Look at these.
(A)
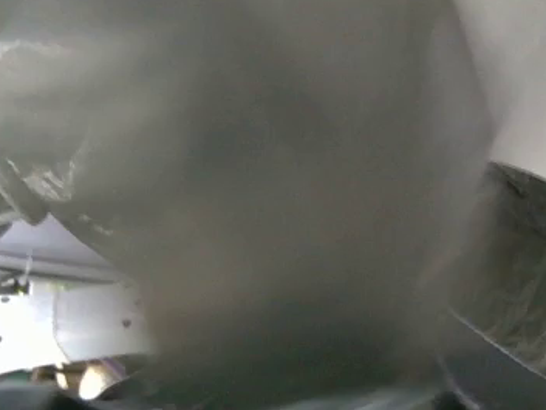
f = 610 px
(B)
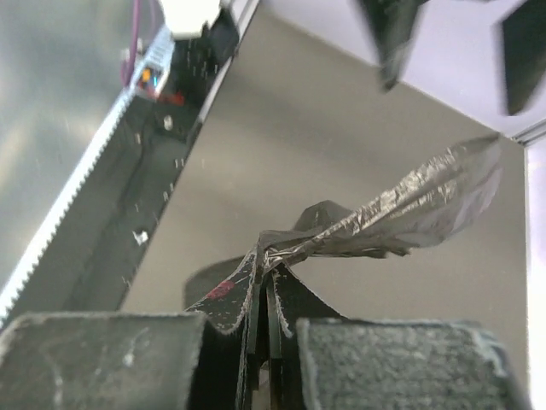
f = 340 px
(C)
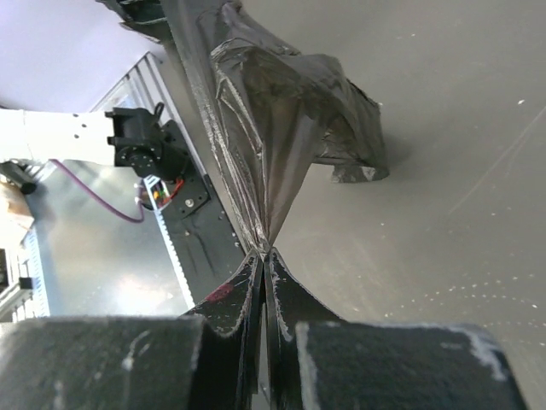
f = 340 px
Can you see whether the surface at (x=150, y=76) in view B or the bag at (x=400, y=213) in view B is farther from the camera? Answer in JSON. {"answer": "surface at (x=150, y=76) in view B"}
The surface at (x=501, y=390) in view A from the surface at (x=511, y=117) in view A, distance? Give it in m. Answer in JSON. {"answer_m": 0.434}
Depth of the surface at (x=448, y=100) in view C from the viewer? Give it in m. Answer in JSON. {"answer_m": 0.423}
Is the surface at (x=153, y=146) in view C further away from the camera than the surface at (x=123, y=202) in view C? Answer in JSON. {"answer": false}
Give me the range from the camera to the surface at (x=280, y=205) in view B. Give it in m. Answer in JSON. {"answer_m": 0.550}
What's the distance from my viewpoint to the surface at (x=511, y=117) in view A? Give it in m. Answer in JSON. {"answer_m": 0.462}
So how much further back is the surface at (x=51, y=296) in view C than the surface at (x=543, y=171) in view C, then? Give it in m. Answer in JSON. {"answer_m": 0.348}
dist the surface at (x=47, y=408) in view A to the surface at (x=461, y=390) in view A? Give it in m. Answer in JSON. {"answer_m": 0.049}
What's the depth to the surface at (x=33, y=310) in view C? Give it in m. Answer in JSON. {"answer_m": 0.723}
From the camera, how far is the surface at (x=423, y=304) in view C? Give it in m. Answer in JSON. {"answer_m": 0.388}
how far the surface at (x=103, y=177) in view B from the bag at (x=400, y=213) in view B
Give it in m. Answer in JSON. {"answer_m": 0.460}
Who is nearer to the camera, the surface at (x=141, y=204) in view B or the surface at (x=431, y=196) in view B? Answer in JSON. {"answer": "surface at (x=431, y=196) in view B"}
